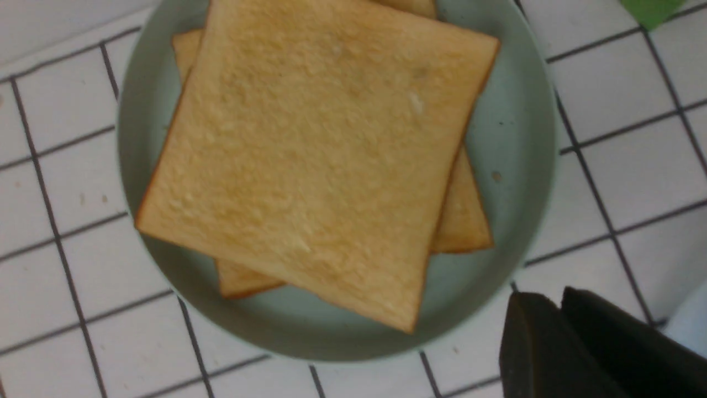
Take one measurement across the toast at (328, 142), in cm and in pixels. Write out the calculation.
Physical span ~ 12.5 cm
Edge pixels: (182, 91), (447, 184)
Span in pixels = sqrt((447 - 182)**2 + (184 - 91)**2) = 281 px
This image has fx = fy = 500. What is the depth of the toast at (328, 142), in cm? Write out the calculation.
Depth = focal length * physical span / span in pixels = 500 * 12.5 / 281 = 22.2 cm
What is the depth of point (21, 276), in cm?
24.8
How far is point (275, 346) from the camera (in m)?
0.218
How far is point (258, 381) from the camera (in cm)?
23.4
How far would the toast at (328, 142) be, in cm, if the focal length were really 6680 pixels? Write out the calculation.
Depth = focal length * physical span / span in pixels = 6680 * 12.5 / 281 = 297.2 cm
